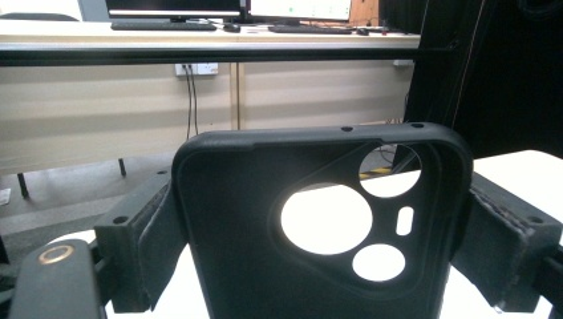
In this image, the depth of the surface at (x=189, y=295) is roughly 22 cm.
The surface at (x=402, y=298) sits 9 cm from the camera.
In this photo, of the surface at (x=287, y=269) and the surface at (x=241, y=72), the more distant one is the surface at (x=241, y=72).
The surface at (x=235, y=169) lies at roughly 8 cm from the camera.
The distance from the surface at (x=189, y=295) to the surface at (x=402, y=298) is 19 cm.
